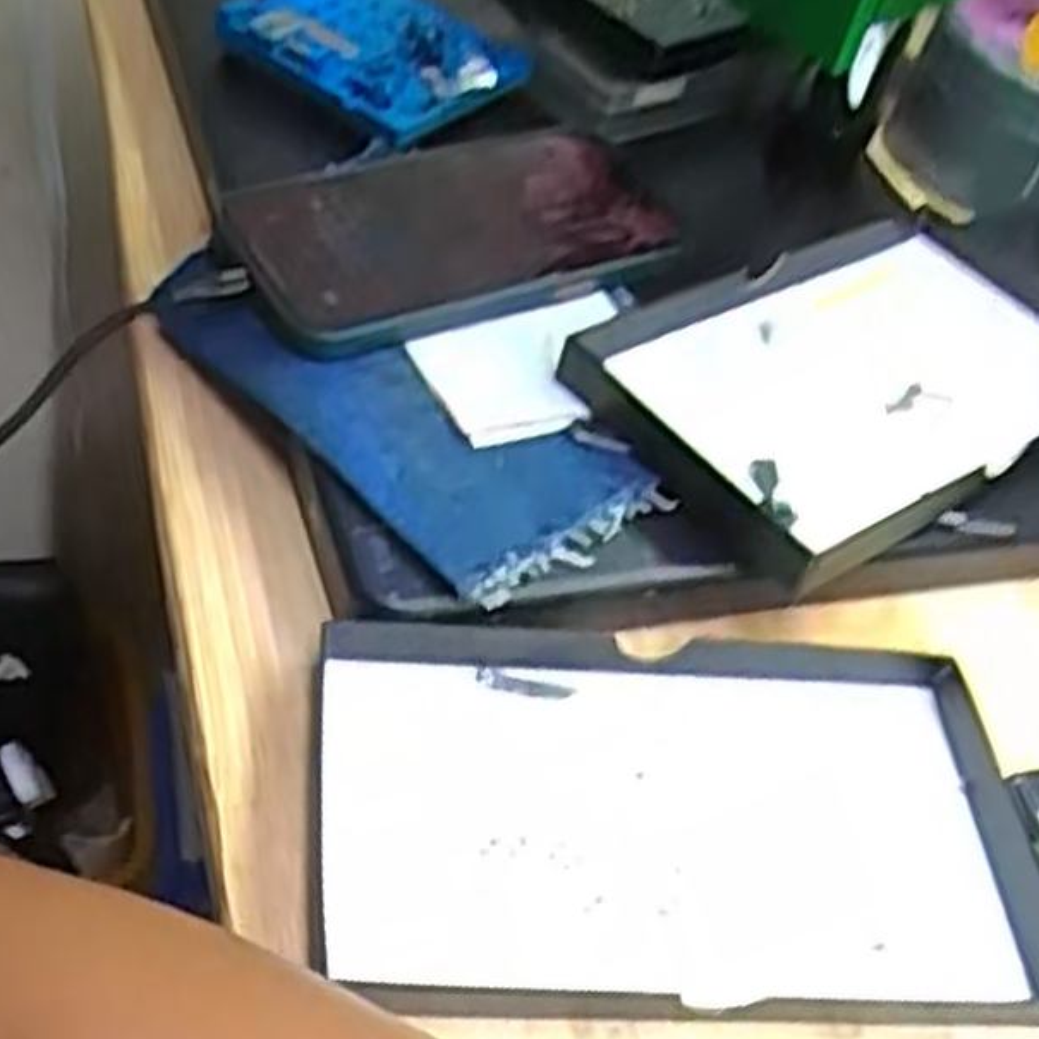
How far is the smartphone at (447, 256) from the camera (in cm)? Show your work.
Edges: (251, 280), (646, 189)
Physical size across the view ~ 12.9 cm
Apparent size = sqrt((646 - 251)**2 + (280 - 189)**2) = 405 px
Focal length ~ 1350 px
Depth = focal length * physical size / apparent size = 1350 * 12.9 / 405 = 43.0 cm
